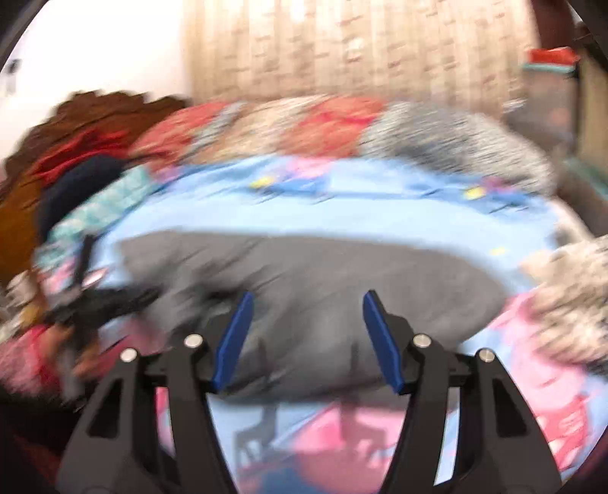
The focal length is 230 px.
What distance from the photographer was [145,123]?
1.002 meters

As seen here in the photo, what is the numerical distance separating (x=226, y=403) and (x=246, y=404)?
24mm

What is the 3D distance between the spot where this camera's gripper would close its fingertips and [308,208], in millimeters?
476

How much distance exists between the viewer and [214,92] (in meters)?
1.214

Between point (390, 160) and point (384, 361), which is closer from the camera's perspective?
point (384, 361)

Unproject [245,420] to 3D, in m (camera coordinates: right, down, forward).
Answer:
(-0.067, 0.191, 0.196)

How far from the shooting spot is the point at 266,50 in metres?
1.005

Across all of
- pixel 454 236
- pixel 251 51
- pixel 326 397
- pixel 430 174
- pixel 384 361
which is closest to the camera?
pixel 384 361

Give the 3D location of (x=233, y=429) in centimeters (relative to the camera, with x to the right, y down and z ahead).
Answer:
(-8.0, 20.1, 18.6)

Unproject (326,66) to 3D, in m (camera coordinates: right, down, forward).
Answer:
(0.109, -0.983, 1.012)

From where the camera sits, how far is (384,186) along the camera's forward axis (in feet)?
1.923

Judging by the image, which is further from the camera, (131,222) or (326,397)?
(131,222)

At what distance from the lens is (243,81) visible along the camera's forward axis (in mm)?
1145

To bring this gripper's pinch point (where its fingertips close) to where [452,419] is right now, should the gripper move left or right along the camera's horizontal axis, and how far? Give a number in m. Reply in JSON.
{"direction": "right", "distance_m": 0.153}

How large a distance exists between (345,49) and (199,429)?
4.738ft

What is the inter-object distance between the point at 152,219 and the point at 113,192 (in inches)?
10.19

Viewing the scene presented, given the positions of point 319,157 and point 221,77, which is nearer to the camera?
point 319,157

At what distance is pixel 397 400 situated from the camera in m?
0.199

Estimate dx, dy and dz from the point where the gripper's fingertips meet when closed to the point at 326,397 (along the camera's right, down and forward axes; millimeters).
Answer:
(20, 130, 87)

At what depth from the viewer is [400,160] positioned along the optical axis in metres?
0.587

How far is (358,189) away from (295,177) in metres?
0.182

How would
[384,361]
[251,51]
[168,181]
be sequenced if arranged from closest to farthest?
[384,361] → [168,181] → [251,51]

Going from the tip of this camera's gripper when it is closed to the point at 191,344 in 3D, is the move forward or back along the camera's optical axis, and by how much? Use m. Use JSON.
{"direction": "back", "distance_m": 0.055}

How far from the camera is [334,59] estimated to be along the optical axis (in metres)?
0.980

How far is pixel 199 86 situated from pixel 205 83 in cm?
5.5

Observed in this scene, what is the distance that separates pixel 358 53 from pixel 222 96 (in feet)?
2.875

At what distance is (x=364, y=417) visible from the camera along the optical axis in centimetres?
19.2
